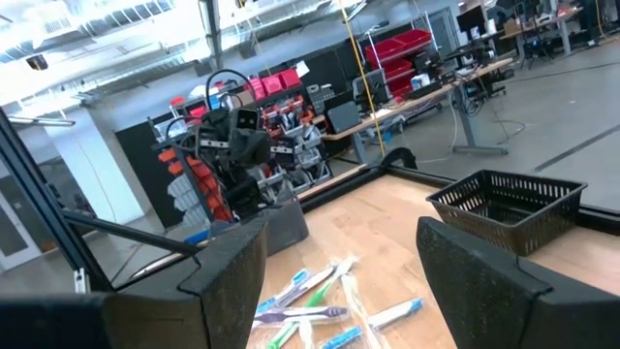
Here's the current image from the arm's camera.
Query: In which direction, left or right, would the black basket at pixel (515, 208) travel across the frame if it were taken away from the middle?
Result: Right.
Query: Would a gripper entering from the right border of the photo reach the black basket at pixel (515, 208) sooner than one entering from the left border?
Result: Yes.
